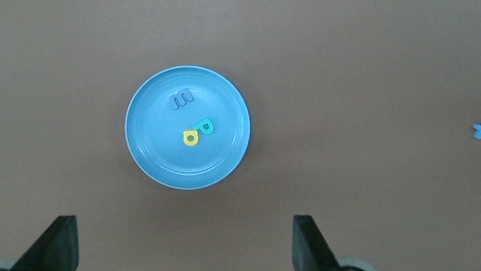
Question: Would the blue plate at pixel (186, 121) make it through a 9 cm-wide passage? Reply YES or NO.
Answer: NO

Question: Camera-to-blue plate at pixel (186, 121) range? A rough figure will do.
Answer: Roughly 60 cm.

